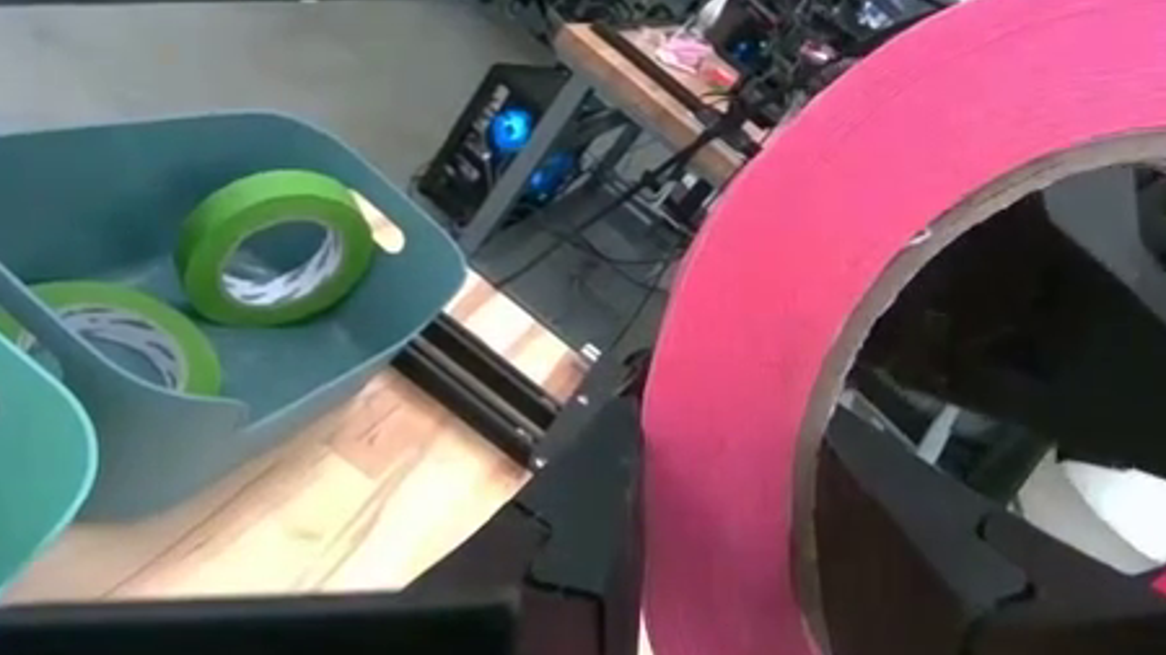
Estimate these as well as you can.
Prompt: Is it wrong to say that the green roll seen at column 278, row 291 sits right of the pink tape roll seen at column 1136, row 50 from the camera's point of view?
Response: yes

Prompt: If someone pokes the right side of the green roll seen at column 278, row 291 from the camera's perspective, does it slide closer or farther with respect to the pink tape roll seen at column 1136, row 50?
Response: farther

